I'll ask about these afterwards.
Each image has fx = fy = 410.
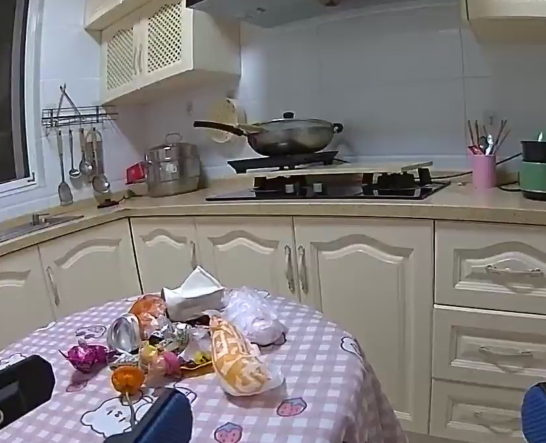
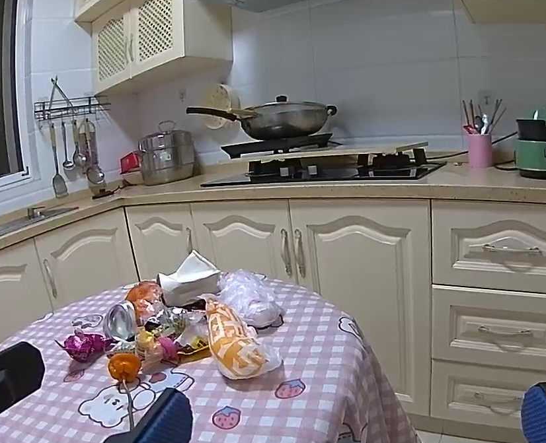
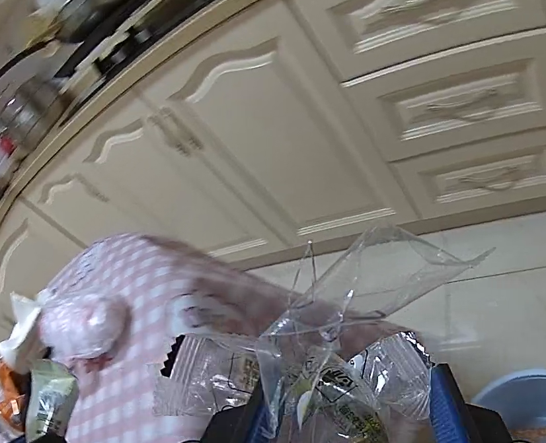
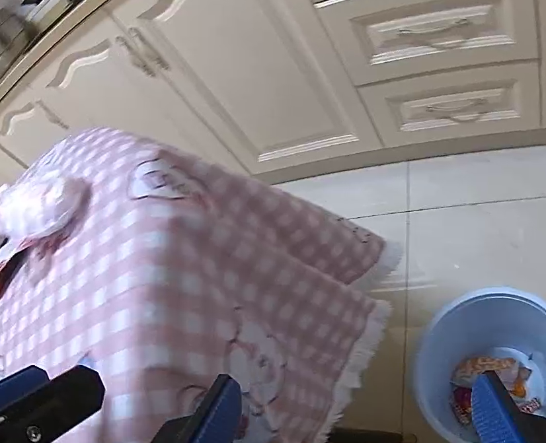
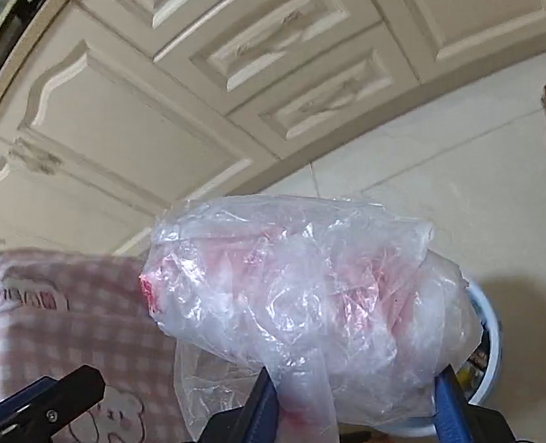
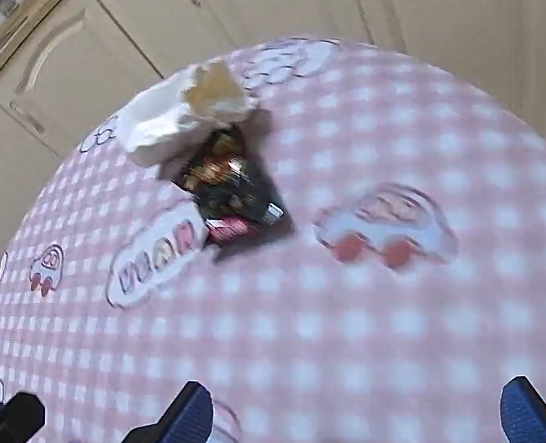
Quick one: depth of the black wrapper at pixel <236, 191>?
0.24 m.
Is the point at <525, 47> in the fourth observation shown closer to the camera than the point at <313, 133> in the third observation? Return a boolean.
True
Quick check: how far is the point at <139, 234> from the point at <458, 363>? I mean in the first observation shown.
1.27 m.
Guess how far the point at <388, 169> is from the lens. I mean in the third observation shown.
0.89 m.
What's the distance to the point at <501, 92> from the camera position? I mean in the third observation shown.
0.65 m.
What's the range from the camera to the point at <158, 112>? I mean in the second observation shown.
2.21 m.
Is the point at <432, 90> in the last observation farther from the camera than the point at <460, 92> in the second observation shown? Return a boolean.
False
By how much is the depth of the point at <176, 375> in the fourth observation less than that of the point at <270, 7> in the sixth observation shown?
0.66 m.
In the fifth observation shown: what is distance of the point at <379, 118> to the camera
0.98 m.
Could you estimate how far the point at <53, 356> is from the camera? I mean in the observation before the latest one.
0.29 m.
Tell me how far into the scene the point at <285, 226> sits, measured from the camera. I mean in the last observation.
0.23 m.
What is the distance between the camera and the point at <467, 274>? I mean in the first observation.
0.91 m.
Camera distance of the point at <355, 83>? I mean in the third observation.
0.74 m.
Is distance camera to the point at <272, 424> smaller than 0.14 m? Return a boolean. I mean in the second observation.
False
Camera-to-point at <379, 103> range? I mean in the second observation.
1.51 m.
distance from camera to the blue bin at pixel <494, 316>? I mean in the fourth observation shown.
0.58 m.
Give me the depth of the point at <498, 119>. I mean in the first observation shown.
1.27 m.
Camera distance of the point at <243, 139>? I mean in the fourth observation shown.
1.09 m.
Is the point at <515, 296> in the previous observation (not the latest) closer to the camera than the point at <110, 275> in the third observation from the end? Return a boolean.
False
